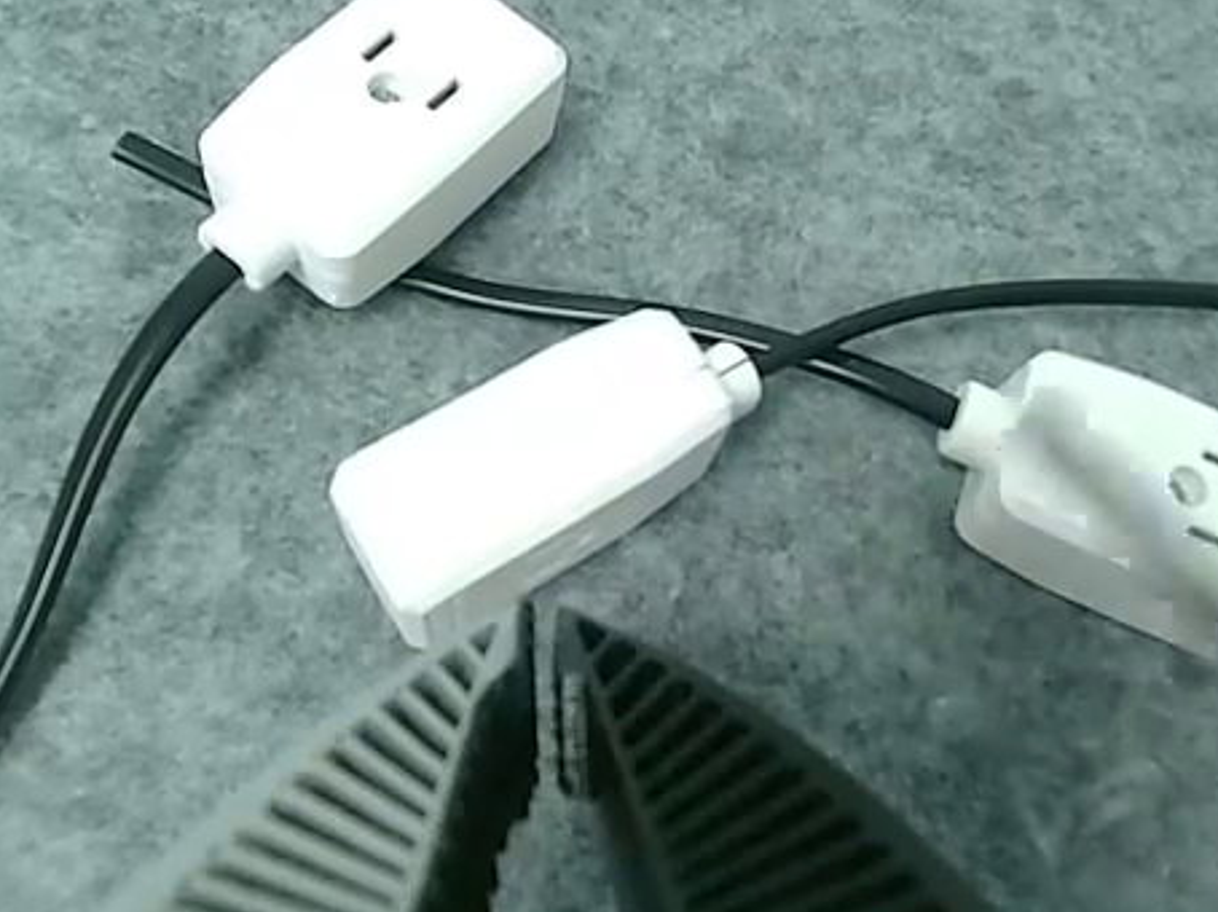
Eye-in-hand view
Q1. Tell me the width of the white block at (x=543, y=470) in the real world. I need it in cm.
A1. My estimate is 2.3cm.

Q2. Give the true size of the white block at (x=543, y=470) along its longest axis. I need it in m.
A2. About 0.042m.

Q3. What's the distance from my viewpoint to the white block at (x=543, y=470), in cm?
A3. The camera is 12.6cm from the white block at (x=543, y=470).

